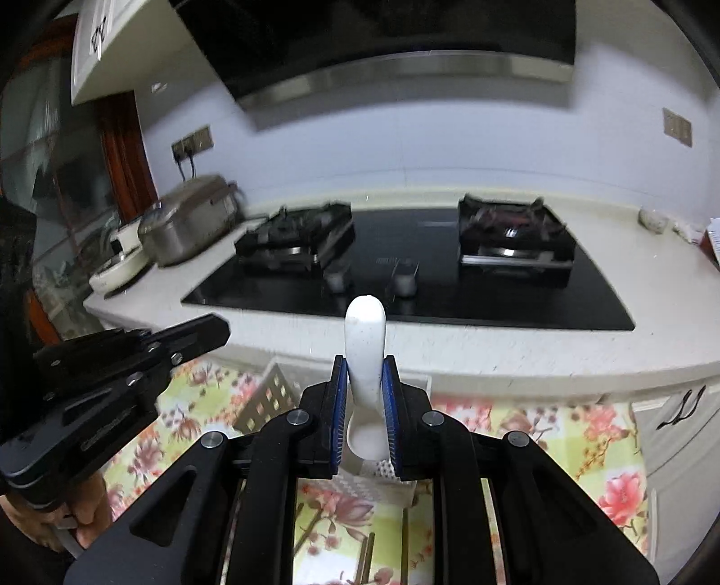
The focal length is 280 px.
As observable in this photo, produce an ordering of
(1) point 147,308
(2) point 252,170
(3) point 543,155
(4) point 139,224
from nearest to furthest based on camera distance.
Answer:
1. (1) point 147,308
2. (3) point 543,155
3. (4) point 139,224
4. (2) point 252,170

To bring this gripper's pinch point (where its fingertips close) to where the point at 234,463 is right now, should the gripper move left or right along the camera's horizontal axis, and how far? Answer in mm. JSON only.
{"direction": "left", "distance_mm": 37}

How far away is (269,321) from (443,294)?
0.25 meters

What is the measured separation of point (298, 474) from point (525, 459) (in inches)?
2.46

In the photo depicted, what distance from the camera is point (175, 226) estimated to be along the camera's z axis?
629 mm

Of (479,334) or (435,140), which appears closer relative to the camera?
(479,334)

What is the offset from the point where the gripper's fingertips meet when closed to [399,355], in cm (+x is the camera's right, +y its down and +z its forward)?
(4.1, 2.7, 17.3)

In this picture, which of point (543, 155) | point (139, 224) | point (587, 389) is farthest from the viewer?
point (139, 224)

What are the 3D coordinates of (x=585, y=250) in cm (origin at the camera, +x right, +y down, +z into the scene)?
(43.6, -9.3, 40.5)

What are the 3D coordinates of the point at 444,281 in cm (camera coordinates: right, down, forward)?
(12.4, -2.5, 40.1)

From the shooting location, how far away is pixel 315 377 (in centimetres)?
24.7

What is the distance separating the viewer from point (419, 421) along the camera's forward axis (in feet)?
0.26

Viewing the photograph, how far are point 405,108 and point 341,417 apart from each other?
77.2 cm

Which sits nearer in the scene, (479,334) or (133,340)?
(133,340)

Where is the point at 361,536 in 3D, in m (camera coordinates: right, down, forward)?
(-0.001, 0.253, 0.213)

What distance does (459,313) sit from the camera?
0.34 m

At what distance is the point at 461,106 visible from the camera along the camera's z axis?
1.855 ft

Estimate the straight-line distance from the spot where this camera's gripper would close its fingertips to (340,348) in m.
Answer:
0.20

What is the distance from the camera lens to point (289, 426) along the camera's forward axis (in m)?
0.07

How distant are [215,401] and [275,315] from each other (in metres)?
0.19

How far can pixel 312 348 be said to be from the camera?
33.3 centimetres

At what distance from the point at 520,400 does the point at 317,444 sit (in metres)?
0.33

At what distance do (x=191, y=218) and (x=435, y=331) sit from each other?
0.72 m

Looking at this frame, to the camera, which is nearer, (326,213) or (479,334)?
(479,334)

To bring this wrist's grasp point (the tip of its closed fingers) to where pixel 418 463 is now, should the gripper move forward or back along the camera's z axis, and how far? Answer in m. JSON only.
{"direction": "back", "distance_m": 0.064}

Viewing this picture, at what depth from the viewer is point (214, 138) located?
795 millimetres

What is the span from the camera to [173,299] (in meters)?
0.52
